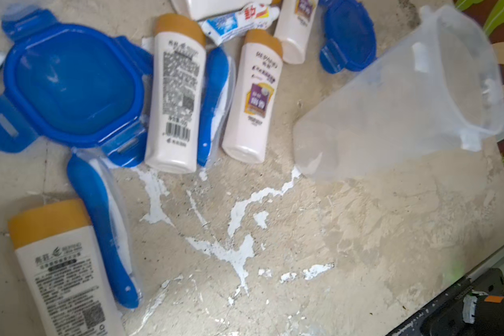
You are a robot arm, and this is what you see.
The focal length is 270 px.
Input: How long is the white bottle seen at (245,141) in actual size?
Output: 5in
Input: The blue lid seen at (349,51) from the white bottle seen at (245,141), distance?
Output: 8in
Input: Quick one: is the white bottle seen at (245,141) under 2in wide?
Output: Yes
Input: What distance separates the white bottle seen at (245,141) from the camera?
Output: 9in
